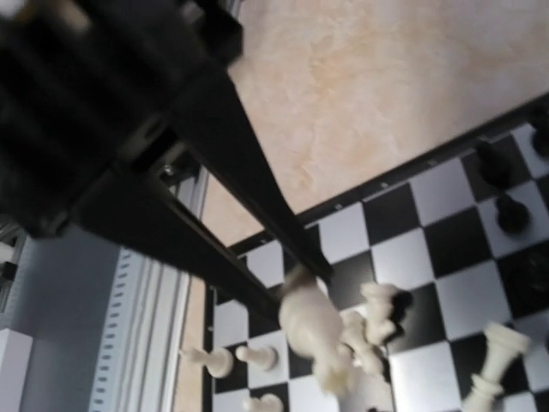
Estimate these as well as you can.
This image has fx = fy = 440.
Prompt: How far is the spot at pixel (349, 257) from where the picture was taken? Give it in inches. Reply in plain English.
Response: From where the picture was taken, the spot at pixel (349, 257) is about 10 in away.

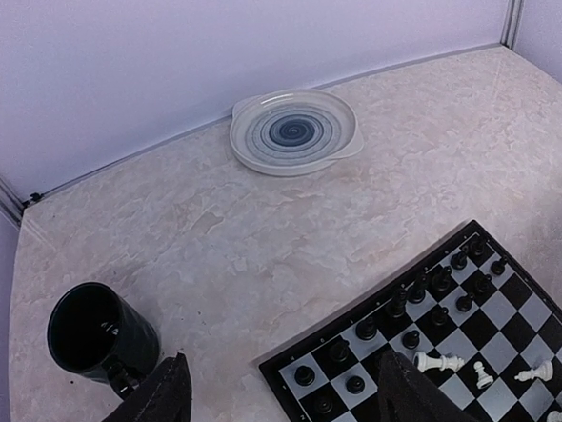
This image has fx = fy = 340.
Prompt: How far is the spot at pixel (80, 248) from where the picture was taken? Give it in inches. Reply in plain English.
Response: From where the picture was taken, the spot at pixel (80, 248) is about 16 in away.

